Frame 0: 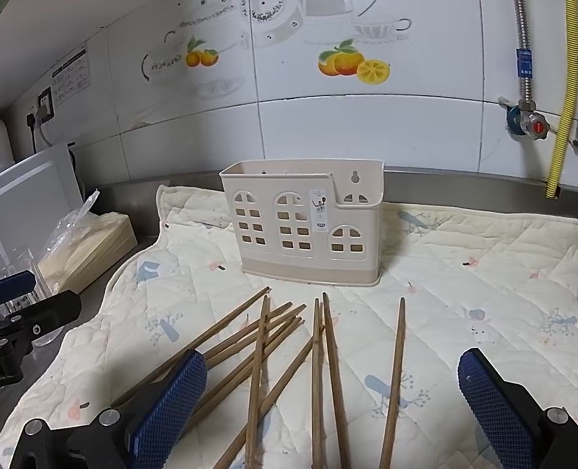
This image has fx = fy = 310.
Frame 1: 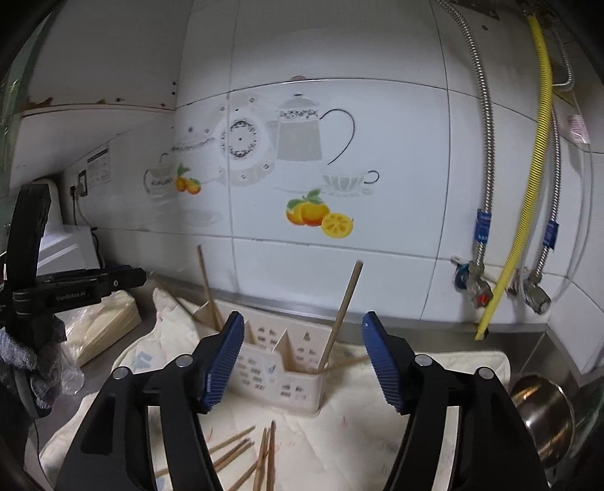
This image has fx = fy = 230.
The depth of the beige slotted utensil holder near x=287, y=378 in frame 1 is 26.3 centimetres.
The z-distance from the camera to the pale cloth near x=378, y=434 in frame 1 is 25.2 centimetres.
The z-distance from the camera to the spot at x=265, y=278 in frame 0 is 41.4 centimetres.
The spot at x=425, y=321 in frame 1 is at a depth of 33.5 centimetres.
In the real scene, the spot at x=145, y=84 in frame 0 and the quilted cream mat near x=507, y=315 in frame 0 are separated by 67.4 centimetres, point to point.
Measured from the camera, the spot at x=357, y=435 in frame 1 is 25.5 centimetres away.
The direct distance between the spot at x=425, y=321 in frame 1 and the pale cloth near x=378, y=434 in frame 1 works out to 19.7 centimetres.
